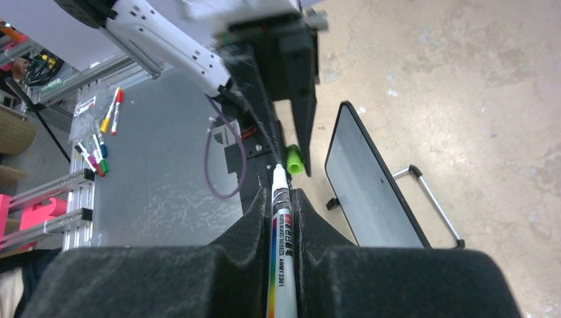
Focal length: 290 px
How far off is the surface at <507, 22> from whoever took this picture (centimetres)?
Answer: 55.1 cm
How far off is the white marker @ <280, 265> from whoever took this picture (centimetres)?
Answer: 9.6 cm
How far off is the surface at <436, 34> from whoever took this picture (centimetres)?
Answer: 58.9 cm
